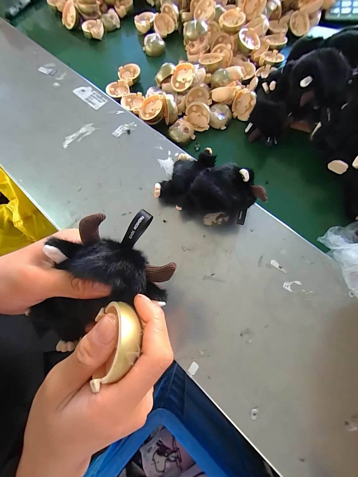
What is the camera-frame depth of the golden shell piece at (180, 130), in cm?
39.6
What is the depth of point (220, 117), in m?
0.391
